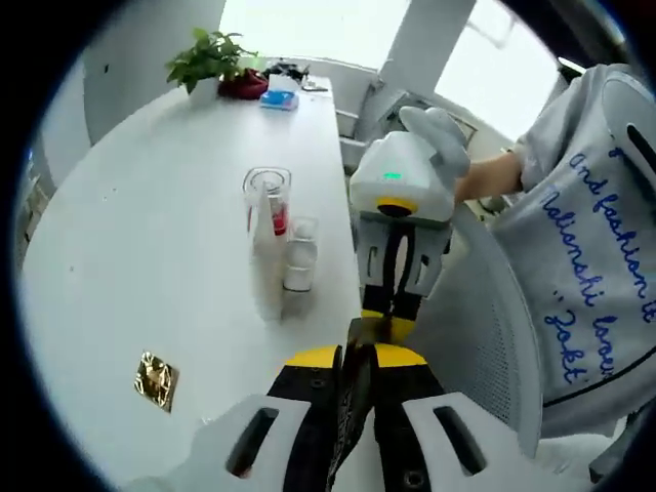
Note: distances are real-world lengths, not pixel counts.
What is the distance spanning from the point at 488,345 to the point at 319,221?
1.028 ft

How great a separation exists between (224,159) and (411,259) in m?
0.463

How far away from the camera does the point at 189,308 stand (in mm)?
219

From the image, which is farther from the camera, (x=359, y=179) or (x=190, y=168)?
(x=190, y=168)

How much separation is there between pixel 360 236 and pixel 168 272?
278 mm

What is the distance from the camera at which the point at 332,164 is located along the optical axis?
19.29 inches

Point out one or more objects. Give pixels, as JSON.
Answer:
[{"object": "gold packet", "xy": [156, 380]}, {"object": "table", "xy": [133, 226]}, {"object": "thin sachet", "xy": [359, 381]}]

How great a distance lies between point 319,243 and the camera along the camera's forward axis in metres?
0.341

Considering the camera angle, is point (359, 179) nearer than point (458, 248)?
Yes

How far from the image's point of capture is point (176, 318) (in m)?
0.205

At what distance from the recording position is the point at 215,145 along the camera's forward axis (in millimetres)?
434

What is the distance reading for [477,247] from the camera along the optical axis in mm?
227

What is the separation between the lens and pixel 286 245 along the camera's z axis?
183 mm

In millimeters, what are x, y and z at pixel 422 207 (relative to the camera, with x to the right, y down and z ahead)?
(44, -27, 123)

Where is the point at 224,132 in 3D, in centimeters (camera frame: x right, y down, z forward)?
(-35.7, -34.5, 48.0)

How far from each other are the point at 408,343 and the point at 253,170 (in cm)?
43.5

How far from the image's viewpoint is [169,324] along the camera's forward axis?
0.196 metres

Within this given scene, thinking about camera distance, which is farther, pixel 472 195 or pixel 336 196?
pixel 336 196
